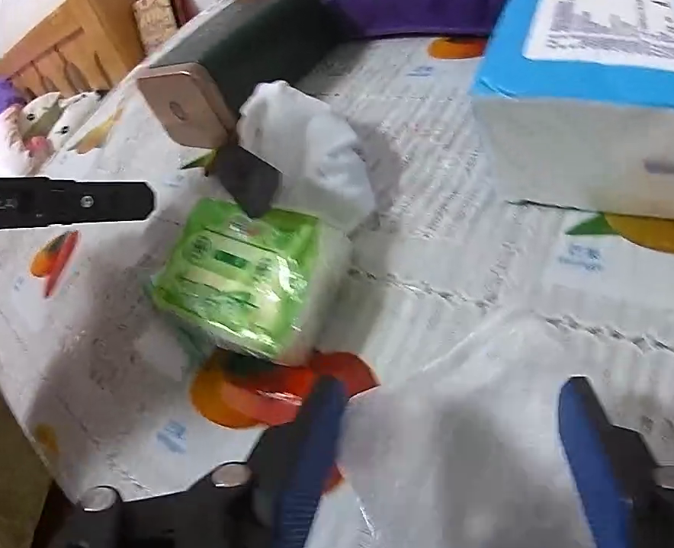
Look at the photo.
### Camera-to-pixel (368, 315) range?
The depth is 17.6 centimeters.

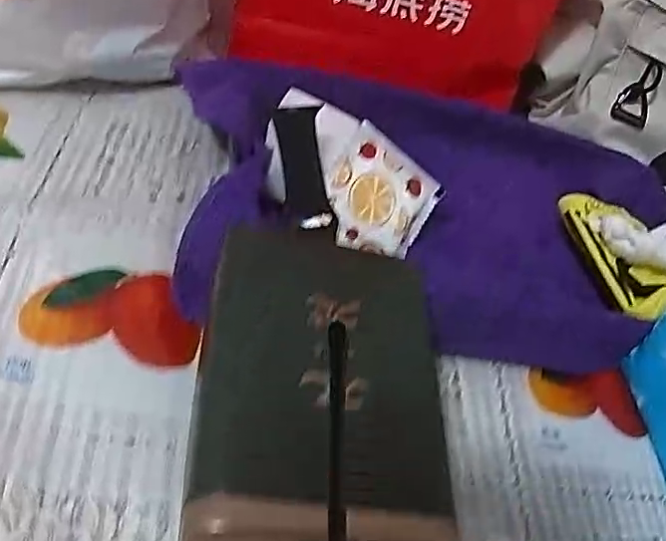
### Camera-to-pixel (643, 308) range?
The depth is 33.1 centimeters.

